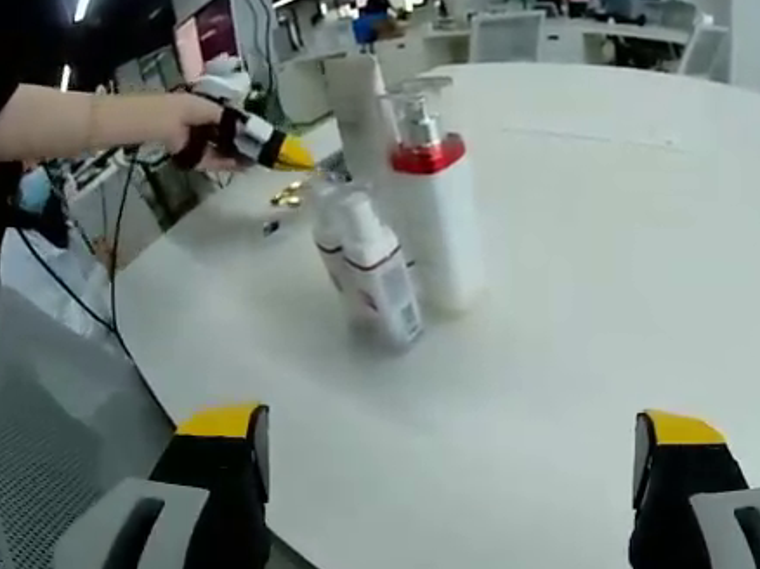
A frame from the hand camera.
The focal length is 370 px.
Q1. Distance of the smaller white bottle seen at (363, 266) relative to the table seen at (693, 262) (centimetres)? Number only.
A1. 27

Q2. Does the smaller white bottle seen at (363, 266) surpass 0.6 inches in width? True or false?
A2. True.

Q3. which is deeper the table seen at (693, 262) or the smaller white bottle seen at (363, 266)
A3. table

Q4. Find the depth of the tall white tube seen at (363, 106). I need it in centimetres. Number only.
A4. 21

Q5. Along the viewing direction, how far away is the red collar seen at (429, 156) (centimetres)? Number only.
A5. 20

